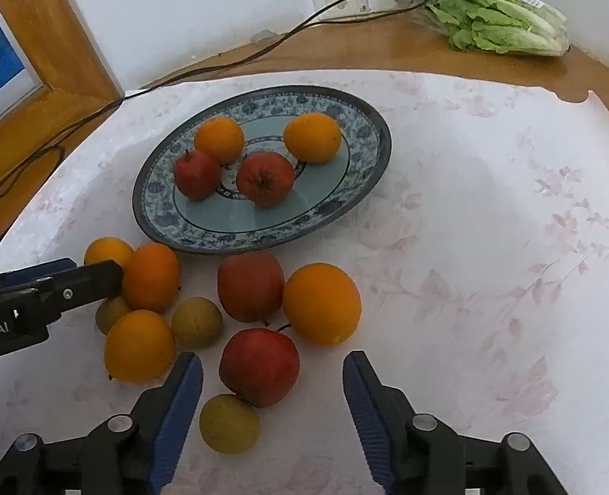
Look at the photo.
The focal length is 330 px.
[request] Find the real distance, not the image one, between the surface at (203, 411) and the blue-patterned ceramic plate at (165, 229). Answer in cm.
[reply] 11.5 centimeters.
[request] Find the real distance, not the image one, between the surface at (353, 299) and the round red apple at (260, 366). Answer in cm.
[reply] 4.5 centimeters.
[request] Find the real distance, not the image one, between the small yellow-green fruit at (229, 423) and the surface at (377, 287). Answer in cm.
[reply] 9.0 centimeters.
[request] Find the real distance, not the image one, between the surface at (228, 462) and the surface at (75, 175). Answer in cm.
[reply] 32.3 centimeters.
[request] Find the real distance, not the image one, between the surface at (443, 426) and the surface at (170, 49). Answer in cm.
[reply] 53.9 centimeters.
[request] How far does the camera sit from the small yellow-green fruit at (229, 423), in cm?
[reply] 11.0 centimeters.
